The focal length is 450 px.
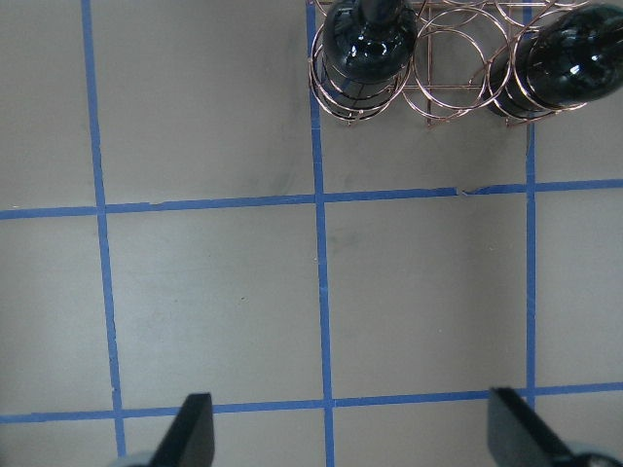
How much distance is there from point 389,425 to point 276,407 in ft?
0.443

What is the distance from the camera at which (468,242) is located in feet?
1.681

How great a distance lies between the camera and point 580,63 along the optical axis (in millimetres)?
329

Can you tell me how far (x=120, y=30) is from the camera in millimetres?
486

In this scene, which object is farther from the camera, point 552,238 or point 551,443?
point 552,238

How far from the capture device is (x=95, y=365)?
519 mm

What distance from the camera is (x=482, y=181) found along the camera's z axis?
0.506 meters

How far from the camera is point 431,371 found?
52.5cm

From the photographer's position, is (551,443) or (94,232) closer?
(551,443)

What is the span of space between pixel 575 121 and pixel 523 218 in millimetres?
122

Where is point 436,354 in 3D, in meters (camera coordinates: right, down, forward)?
(0.139, 0.145, 0.524)

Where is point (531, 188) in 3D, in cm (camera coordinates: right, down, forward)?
(24.1, -4.8, 50.8)

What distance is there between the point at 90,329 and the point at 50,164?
19.1 cm

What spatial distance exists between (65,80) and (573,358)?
658 mm

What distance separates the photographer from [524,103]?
0.419 m

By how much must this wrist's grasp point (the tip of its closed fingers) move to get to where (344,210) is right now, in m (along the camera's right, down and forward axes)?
(0.019, -0.083, 0.348)

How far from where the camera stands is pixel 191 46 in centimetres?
48.9

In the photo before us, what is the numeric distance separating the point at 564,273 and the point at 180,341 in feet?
1.471

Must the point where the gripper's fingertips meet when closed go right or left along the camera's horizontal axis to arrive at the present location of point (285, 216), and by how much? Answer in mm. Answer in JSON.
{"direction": "left", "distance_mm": 47}

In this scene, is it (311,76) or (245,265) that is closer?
(311,76)

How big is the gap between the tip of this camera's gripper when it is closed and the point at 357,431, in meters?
0.413

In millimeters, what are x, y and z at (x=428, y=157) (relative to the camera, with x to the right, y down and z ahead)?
(124, -82, 503)

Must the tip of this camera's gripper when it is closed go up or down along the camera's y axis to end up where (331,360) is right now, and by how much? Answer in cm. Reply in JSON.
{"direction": "down", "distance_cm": 9.1}

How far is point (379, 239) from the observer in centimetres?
51.1

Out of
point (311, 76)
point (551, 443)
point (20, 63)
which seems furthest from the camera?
point (20, 63)

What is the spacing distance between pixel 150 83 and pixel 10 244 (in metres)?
0.242

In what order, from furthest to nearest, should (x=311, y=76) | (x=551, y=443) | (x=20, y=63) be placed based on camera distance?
1. (x=20, y=63)
2. (x=311, y=76)
3. (x=551, y=443)
